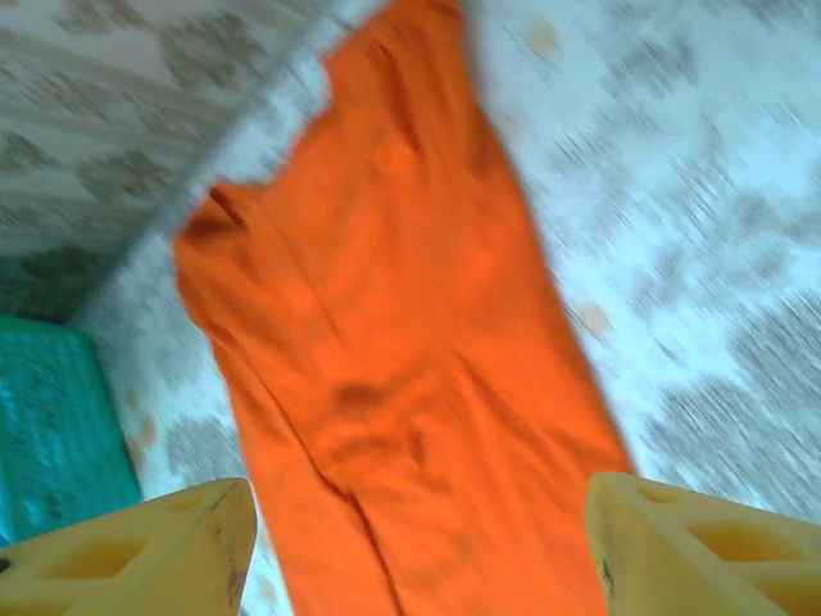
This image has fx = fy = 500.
tool tip to the orange cloth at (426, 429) along axis (inches) ... 6
